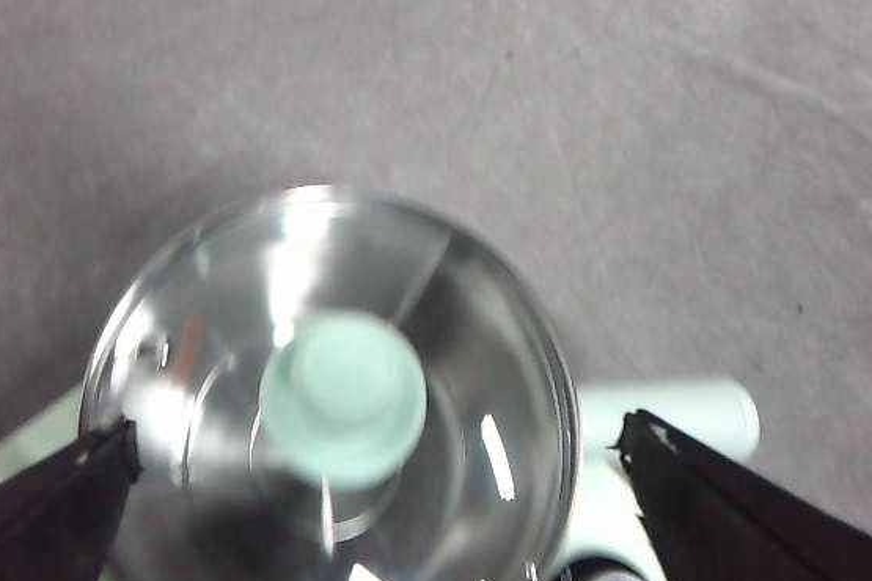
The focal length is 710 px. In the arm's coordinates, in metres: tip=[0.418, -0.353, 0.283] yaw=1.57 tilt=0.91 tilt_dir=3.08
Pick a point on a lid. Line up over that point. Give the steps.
Lid: pixel (340, 380)
Spot straight below the gripper: (358, 559)
Offset right in the image ≈ -0.008 m
Offset up in the image ≈ 0.035 m
Image right, in the arm's axes = (cos(yaw), sin(yaw)) = (cos(1.57), sin(1.57)) = (0.001, 1.000)
Image up, in the arm's axes = (-sin(yaw), cos(yaw)) = (-1.000, 0.001)
Move = offset right × image right + offset up × image up = -0.008 × (0.001, 1.000) + 0.035 × (-1.000, 0.001) = (-0.035, -0.008) m
Goal = tip + move = (0.418, -0.353) + (-0.035, -0.008) = (0.383, -0.361) m
Length of the move = √((-0.035)² + (-0.008)²) = 0.036 m
Already lined up (within 0.02 m)? 0.036 ≥ 0.02, so no
